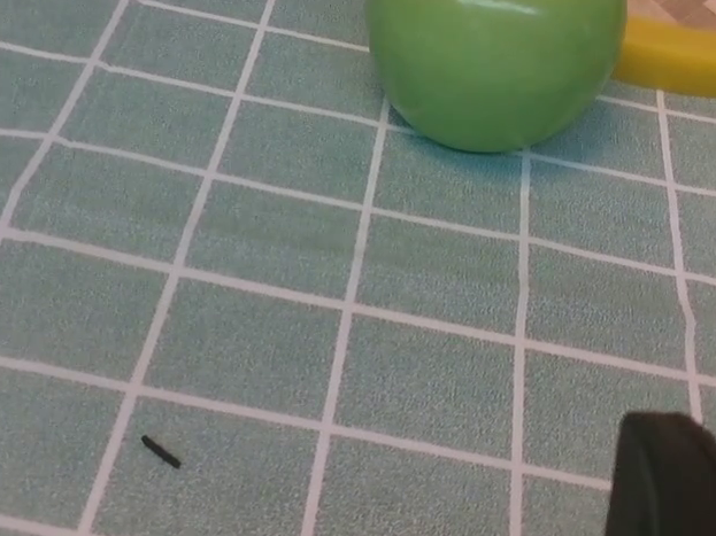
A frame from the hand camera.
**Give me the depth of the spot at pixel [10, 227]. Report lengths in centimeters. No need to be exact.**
Looks like 28 centimeters.

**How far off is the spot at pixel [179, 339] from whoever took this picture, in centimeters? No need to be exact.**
27 centimeters.

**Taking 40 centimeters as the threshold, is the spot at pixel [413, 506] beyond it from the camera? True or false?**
false

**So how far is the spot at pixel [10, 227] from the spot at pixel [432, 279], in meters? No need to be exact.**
About 0.12 meters, straight-line.

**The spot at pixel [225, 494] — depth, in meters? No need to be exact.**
0.24 meters from the camera.

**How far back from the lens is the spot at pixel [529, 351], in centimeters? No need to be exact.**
Roughly 28 centimeters.

